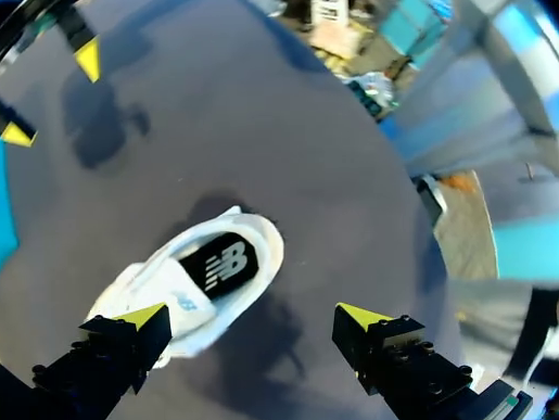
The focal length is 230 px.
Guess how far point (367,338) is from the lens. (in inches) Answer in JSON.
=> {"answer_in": 2.9}
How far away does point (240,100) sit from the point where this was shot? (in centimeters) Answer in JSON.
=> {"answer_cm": 30.9}
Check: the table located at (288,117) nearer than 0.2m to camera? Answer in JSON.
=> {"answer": false}
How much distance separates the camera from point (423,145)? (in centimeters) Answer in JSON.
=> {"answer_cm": 56.0}
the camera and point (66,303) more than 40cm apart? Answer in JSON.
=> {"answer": false}
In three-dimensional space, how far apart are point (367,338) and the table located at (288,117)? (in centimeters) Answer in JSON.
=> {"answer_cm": 30.8}
